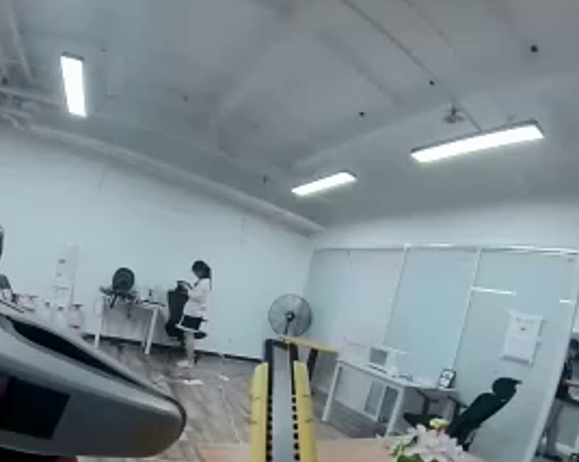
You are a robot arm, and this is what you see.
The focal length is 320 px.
the spot at 387,264 camera range	480 centimetres
the spot at 551,344 vs the spot at 493,219 farther	The spot at 493,219
distance from camera to the spot at 59,169	457 centimetres
the spot at 346,214 depth (from camera)	601 centimetres
the spot at 128,221 distance to camera	495 centimetres
the spot at 109,273 distance from lens	464 centimetres
